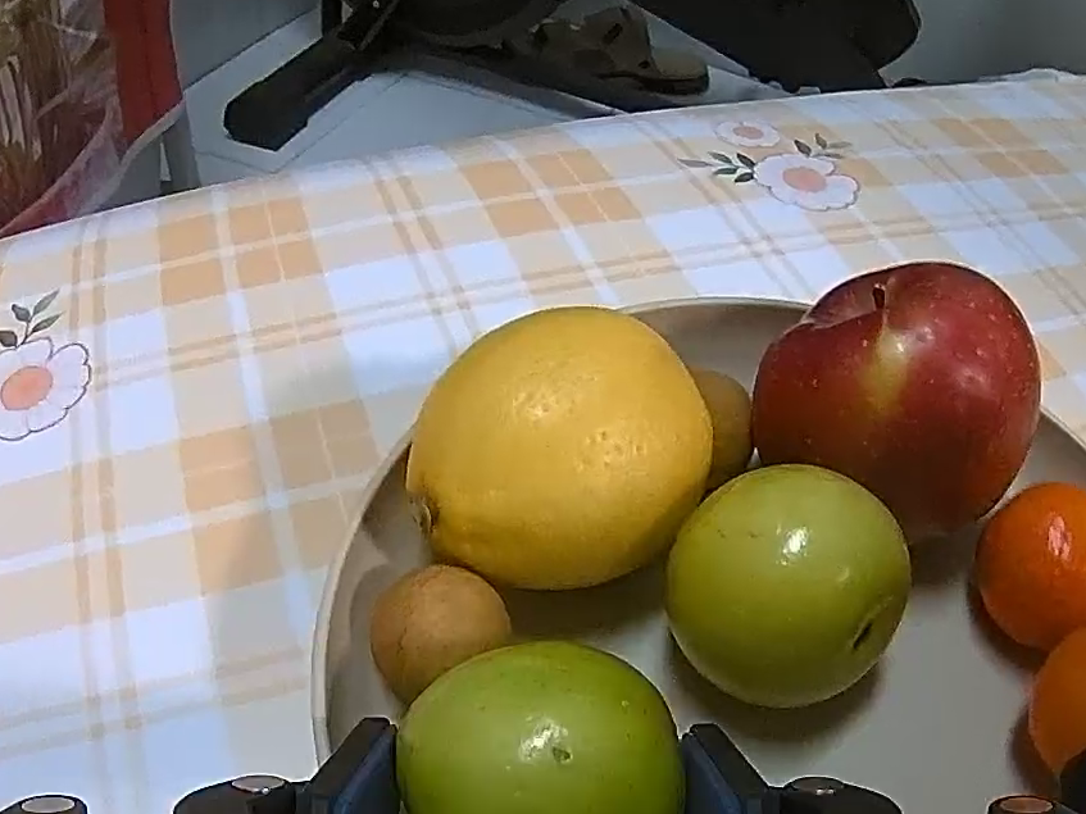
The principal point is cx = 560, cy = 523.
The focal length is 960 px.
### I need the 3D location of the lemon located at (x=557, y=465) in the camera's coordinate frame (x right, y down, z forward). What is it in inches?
(0.2, -0.4, 6.8)

